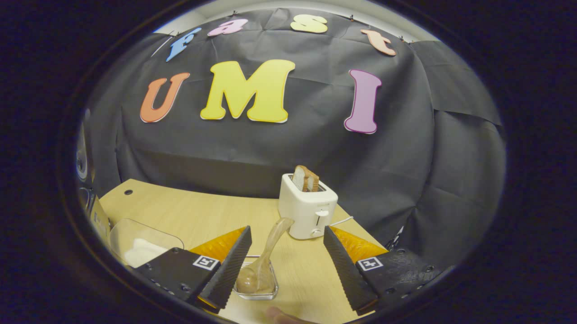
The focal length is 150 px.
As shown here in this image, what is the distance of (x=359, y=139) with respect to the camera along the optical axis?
19.94 inches

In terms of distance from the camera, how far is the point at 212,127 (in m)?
0.49

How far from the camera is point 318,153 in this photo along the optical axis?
1.752 ft

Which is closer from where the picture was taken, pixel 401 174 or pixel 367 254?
pixel 367 254

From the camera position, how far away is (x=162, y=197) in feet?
1.52

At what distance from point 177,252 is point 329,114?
1.817 ft

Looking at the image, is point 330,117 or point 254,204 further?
point 254,204

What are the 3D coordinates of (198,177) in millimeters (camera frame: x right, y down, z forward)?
(-368, 8, 551)

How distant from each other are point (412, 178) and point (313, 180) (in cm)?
53.0

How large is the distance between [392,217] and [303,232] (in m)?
0.53

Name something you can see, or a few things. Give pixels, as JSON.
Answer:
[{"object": "wooden spoon", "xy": [266, 256]}]

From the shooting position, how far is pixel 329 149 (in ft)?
1.73

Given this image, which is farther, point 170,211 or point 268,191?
point 268,191

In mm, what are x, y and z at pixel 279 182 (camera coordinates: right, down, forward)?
(-23, 31, 582)

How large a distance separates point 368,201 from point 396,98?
0.55 meters

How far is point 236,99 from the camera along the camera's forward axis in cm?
46.1

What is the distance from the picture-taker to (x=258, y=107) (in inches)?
18.49

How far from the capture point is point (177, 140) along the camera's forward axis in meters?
0.49
